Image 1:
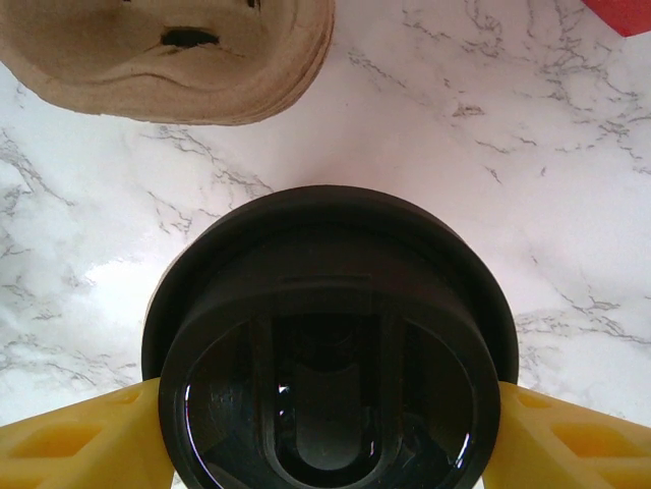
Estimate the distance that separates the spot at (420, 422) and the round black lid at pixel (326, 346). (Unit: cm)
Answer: 2.6 centimetres
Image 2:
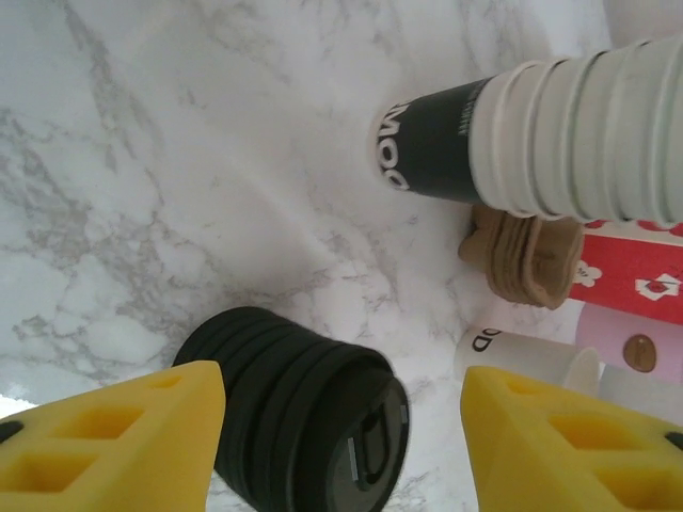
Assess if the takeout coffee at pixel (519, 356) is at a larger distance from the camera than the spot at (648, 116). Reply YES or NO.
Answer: YES
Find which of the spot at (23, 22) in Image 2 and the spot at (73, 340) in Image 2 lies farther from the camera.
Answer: the spot at (73, 340) in Image 2
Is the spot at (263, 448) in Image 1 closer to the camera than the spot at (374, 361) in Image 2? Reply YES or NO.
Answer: YES
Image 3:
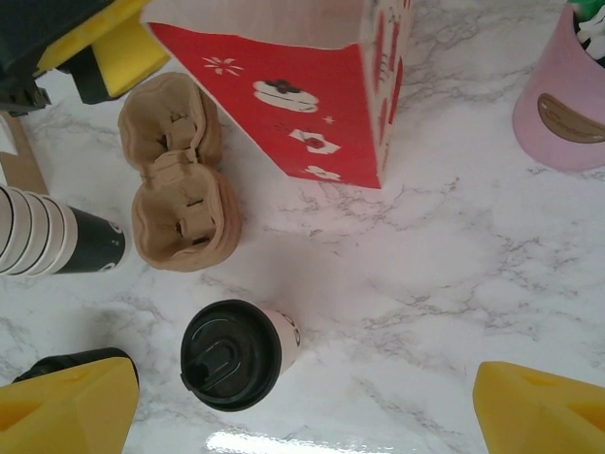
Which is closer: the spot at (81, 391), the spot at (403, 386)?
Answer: the spot at (81, 391)
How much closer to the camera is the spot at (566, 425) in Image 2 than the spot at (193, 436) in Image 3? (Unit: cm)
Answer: 35.7 centimetres
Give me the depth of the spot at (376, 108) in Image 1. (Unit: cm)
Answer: 19.1 centimetres
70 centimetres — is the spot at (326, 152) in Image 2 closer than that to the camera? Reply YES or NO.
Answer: YES
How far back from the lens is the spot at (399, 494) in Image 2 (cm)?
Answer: 39.7 centimetres
